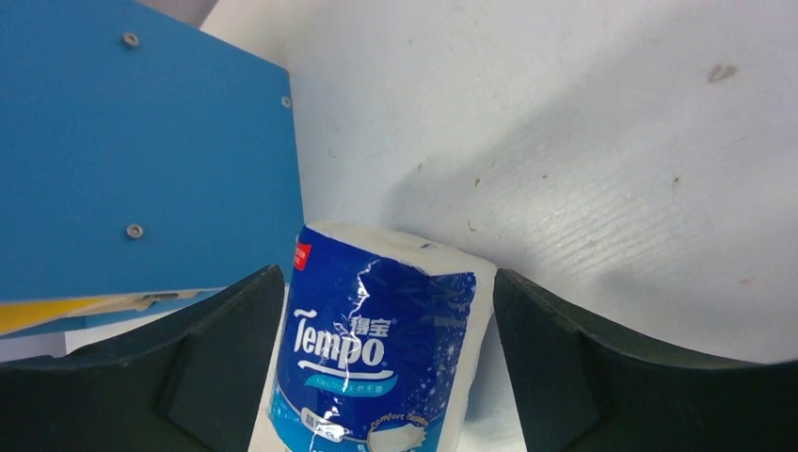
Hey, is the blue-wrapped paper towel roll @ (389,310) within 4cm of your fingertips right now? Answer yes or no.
Yes

